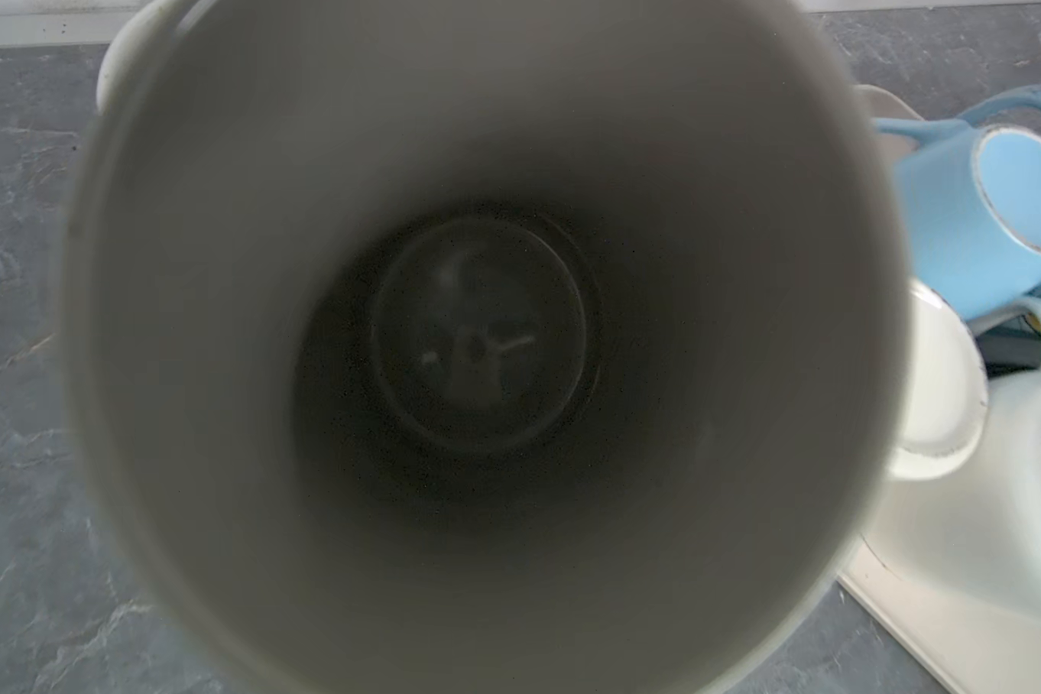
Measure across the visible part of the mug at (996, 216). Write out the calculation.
Real size ≈ 6.7 cm
Opposite edges: (972, 125), (1018, 295)
Size in pixels = √((1018 − 972)² + (295 − 125)²) = 176 px
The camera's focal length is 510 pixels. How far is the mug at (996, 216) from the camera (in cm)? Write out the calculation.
Distance from the camera = focal length × real size ÷ size in pixels = 510 × 6.7 ÷ 176 = 19.4 cm
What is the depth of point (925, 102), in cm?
36.6
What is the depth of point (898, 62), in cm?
37.4
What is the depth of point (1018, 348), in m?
0.226
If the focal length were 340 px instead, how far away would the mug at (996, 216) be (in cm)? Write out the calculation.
Distance from the camera = focal length × real size ÷ size in pixels = 340 × 6.7 ÷ 176 = 12.9 cm
